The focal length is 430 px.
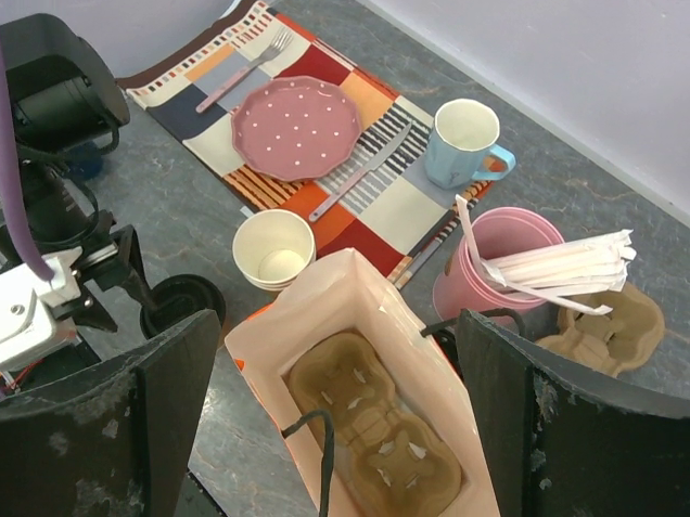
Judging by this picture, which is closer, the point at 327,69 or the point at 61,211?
the point at 61,211

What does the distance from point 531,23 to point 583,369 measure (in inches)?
26.76

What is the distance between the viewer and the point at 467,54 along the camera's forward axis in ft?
2.390

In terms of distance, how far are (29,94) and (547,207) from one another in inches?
24.15

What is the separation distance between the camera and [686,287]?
580 millimetres

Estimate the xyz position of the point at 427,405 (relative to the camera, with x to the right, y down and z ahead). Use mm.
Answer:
(86, 152, 437)

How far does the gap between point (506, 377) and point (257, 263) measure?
45.7 cm

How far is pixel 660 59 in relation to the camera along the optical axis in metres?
0.534

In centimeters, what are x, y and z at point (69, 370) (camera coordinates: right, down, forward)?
(-33.5, 13.6, 50.9)

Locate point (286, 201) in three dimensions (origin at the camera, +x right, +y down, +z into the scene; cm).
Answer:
(-8.4, -8.3, 61.2)

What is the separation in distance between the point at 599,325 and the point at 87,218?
57.1 cm

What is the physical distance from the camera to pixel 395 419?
466 mm

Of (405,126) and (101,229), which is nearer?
(101,229)

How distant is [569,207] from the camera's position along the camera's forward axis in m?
0.624

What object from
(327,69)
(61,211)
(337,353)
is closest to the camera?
(61,211)

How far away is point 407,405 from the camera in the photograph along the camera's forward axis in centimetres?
47.8

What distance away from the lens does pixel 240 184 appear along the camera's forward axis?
61.9cm

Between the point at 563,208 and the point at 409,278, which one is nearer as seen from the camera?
the point at 409,278

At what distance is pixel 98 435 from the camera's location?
0.248ft

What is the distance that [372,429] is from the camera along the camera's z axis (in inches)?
18.05

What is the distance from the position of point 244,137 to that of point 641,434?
65.2cm

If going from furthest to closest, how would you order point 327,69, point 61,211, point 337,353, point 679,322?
point 327,69
point 679,322
point 337,353
point 61,211

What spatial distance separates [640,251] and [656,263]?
1.01 inches
